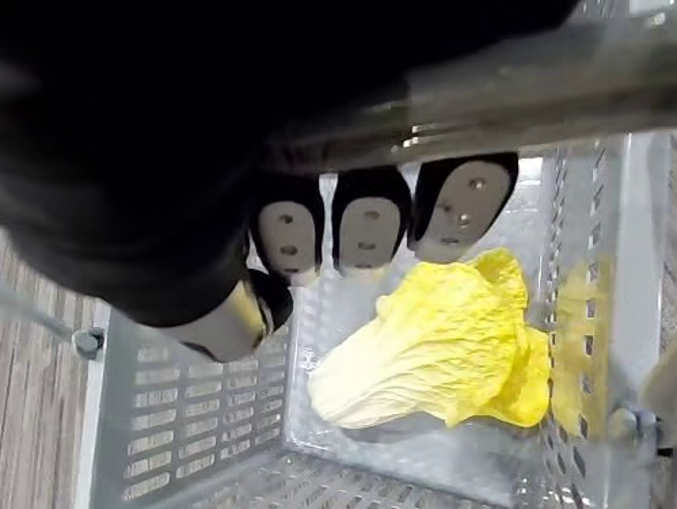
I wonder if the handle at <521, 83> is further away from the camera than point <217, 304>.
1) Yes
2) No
2
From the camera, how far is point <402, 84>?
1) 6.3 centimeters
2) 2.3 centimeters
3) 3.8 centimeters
1
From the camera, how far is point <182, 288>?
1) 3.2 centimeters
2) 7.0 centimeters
2
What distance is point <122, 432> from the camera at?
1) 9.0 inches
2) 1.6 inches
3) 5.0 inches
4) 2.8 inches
1
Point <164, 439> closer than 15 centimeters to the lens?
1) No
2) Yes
1
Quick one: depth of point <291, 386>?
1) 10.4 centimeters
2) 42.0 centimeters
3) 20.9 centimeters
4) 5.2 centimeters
2
